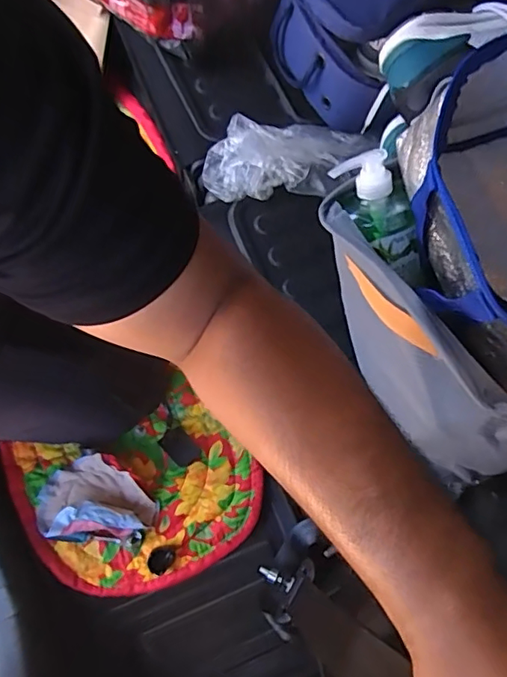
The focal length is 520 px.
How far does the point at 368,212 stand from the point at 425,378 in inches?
7.16

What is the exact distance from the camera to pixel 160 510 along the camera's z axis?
2.534 feet

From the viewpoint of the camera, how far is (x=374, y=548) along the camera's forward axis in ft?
0.816

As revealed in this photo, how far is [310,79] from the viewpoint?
0.722m

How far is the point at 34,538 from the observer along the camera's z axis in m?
0.747

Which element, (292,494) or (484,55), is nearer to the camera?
(292,494)

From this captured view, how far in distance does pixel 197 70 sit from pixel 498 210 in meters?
0.484

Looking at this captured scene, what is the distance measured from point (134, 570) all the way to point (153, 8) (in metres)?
0.780

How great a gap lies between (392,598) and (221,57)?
0.728 meters

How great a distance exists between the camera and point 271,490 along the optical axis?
0.780 meters

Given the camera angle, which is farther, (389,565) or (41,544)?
(41,544)

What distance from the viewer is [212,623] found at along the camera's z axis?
730mm

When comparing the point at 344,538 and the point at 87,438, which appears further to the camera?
the point at 87,438

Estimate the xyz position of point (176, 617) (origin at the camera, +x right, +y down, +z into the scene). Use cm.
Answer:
(-10.7, 39.1, 73.1)

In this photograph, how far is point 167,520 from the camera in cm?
77.1

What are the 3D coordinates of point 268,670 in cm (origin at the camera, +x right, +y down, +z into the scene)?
(2.1, 44.8, 70.4)

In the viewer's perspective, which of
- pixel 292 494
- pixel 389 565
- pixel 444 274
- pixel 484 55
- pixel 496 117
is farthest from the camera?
pixel 496 117

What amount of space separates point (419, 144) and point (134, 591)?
26.63 inches

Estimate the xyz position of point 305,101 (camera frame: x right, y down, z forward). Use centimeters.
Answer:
(7.4, -33.8, 75.2)

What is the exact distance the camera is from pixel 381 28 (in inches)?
24.56

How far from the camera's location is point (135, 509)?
758 millimetres

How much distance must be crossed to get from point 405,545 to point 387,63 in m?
0.592

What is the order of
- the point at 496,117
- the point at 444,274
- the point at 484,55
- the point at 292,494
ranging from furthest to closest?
the point at 496,117 > the point at 444,274 > the point at 484,55 > the point at 292,494
